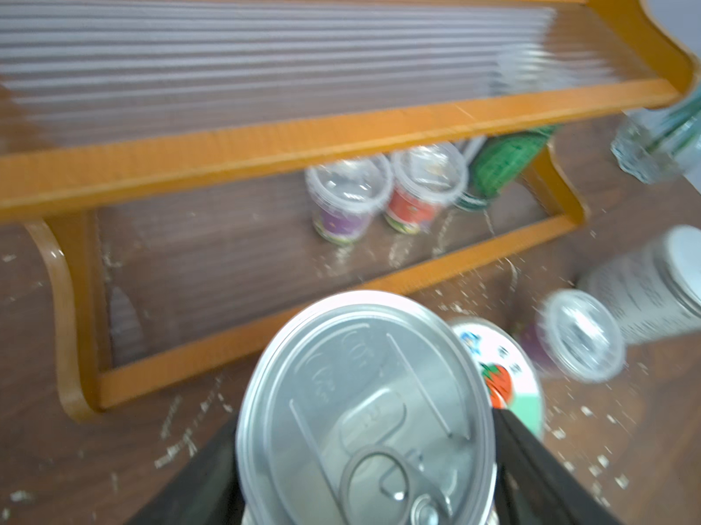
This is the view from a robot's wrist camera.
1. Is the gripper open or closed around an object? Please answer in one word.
Closed
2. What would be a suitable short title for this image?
Can held near wooden shelf
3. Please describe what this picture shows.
A silver-topped can with a pull tab is held in front of the camera above a worn brown surface, with a small wooden shelf and several lidded containers around it.
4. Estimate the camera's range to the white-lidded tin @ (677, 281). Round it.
23 centimetres
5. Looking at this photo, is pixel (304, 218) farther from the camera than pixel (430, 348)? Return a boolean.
True
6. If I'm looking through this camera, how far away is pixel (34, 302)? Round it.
23 centimetres
